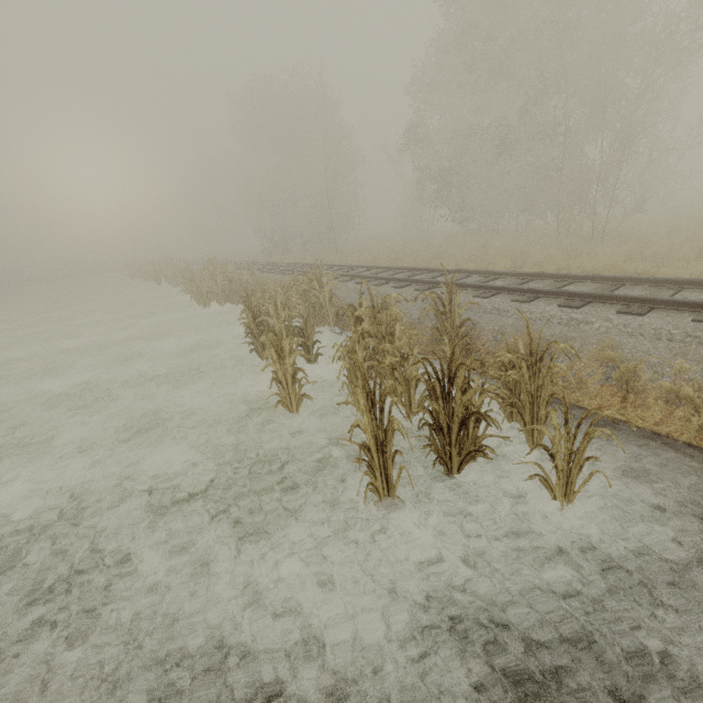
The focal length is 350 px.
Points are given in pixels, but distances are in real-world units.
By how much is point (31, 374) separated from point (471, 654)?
530 inches

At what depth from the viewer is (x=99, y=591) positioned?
3.49m

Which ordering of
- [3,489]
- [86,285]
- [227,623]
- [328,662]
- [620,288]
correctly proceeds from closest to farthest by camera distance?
[328,662], [227,623], [3,489], [620,288], [86,285]

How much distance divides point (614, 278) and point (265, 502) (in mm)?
8420

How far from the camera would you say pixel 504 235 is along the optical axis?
880 inches

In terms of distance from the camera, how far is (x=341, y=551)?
3553mm

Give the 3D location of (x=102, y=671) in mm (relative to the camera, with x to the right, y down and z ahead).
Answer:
(-1993, 2566, 2816)

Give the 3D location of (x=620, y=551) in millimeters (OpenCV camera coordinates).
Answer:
(2388, 1782, 3125)

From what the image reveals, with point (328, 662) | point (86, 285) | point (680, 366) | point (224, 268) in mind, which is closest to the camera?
point (328, 662)

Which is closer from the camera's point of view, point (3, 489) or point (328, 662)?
point (328, 662)

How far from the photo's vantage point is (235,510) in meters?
4.31

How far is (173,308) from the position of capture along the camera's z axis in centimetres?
1841

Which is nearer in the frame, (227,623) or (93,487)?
(227,623)

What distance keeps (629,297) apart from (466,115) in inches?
940

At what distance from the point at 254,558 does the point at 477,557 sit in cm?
222

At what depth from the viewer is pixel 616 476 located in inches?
153

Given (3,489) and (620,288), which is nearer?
(3,489)

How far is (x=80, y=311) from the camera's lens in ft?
72.2

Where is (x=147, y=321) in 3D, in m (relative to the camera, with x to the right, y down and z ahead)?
(-9.29, -1.38, 16.03)

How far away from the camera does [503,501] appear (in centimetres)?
383

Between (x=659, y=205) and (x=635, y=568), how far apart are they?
102 ft
